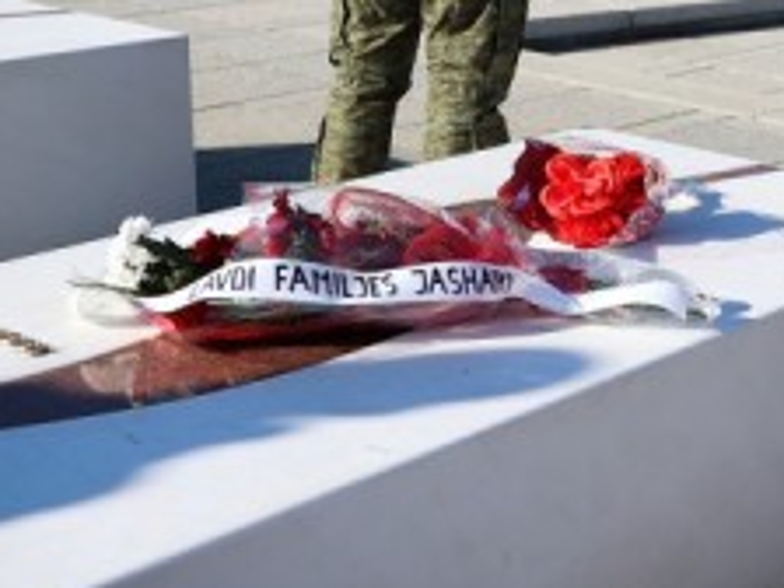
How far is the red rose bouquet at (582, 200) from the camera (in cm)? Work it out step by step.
Edge pixels: (498, 190), (665, 209)
Real span ~ 32.4 cm
Apparent span = sqrt((665 - 498)**2 + (209 - 190)**2) = 168 px
Focal length ~ 1630 px
Depth = focal length * real span / apparent span = 1630 * 32.4 / 168 = 314.4 cm
